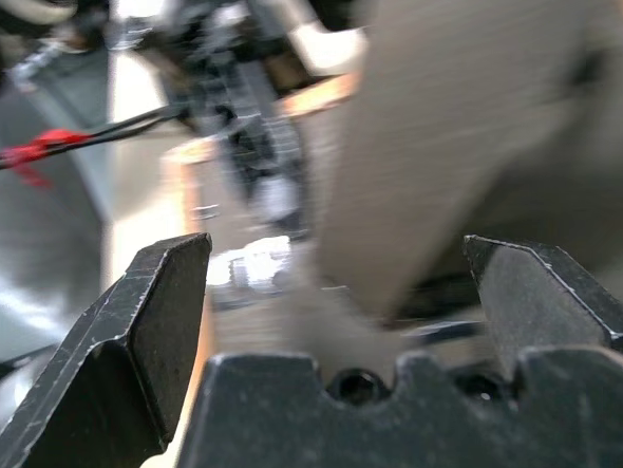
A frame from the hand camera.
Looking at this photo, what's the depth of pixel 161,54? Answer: Somewhere near 15.2 centimetres.
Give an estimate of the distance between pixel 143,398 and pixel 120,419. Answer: About 0.4 centimetres apart.
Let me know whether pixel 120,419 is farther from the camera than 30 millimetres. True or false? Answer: true
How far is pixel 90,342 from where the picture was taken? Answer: Somewhere near 5.8 centimetres.
